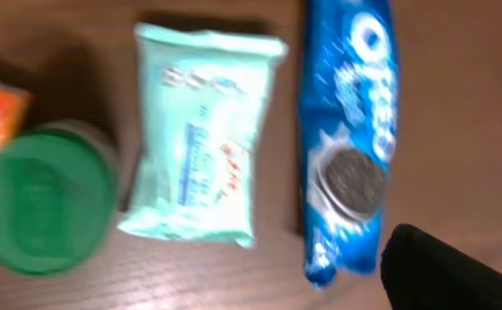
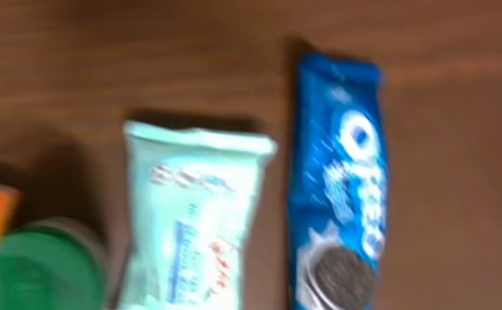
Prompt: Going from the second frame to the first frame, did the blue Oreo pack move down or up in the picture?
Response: Up

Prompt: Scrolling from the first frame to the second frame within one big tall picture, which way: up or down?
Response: Up

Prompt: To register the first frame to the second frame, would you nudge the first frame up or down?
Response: Down

